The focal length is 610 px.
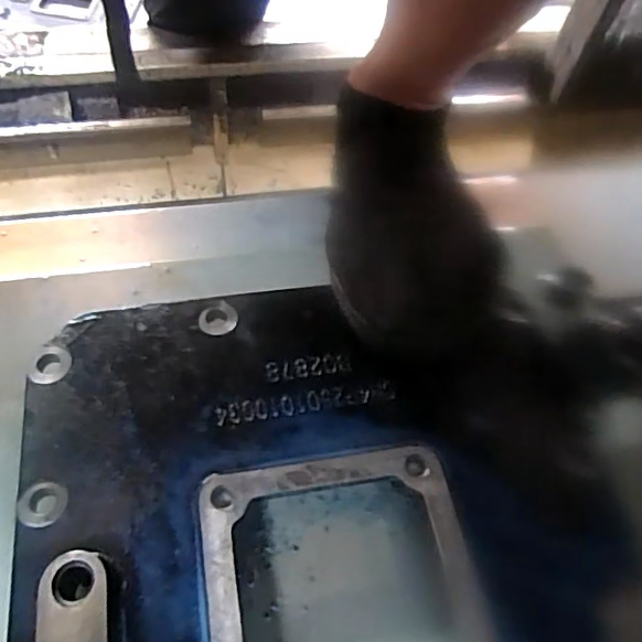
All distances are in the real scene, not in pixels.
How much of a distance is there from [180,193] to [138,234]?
0.381 meters

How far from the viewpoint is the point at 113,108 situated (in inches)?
27.25

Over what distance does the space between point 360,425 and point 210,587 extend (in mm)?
98

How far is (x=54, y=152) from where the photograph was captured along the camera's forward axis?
68.6 centimetres

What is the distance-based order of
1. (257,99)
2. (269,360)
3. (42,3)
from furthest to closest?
(42,3) → (257,99) → (269,360)

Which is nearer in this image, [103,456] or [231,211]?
[103,456]

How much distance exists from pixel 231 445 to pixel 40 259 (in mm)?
211

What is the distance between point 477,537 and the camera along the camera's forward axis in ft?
0.916

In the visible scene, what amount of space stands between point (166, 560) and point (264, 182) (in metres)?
0.617

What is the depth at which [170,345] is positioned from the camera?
0.314 m

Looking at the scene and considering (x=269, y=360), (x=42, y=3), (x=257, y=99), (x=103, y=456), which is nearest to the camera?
(x=103, y=456)

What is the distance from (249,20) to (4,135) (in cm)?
29.6

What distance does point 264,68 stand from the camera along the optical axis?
2.239 feet

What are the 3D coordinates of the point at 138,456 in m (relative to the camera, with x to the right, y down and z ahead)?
(-0.084, 0.062, 0.282)

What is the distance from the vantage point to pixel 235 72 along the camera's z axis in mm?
679

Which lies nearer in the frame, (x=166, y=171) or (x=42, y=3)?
(x=166, y=171)

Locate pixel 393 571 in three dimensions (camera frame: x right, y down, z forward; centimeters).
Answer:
(3.4, 12.0, 30.2)

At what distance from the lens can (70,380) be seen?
0.297 meters

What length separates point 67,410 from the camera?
0.289m

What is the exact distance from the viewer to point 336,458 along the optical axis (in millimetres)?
289

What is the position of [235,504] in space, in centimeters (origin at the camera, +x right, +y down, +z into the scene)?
(-3.8, 8.1, 27.4)

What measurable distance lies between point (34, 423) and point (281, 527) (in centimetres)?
12.9

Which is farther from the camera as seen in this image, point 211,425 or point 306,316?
point 306,316
